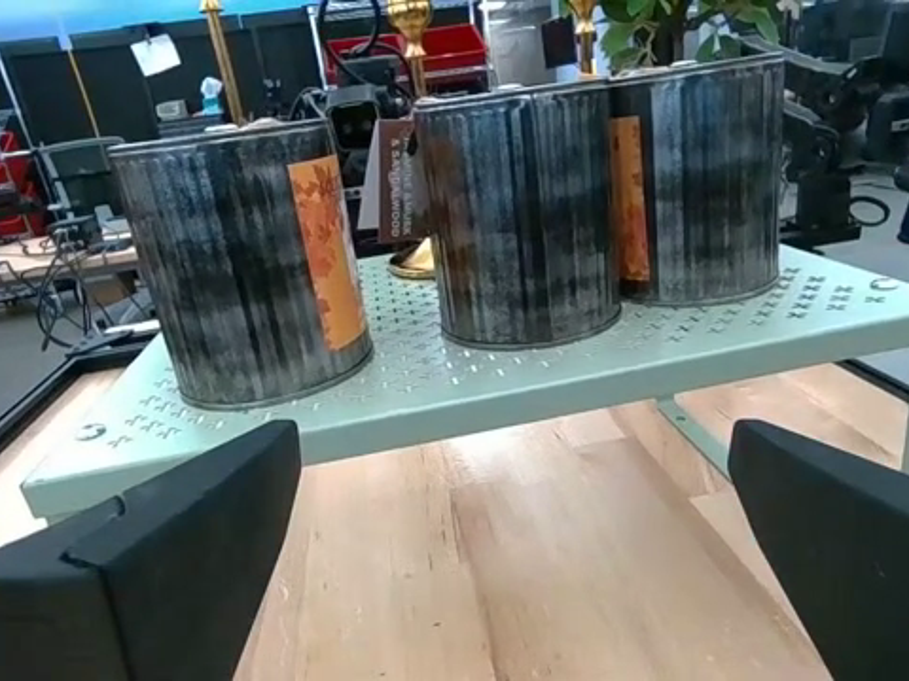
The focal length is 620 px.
To line up with the orange label near [315, 173], the gripper must shift left.
From the hand camera's perspective, the orange label near [315, 173] is offset from the gripper centerline by 4.0 cm up.
Projected onto the approach axis, the distance from the fingertips to the orange label near [315, 173] comes to 11.5 cm.
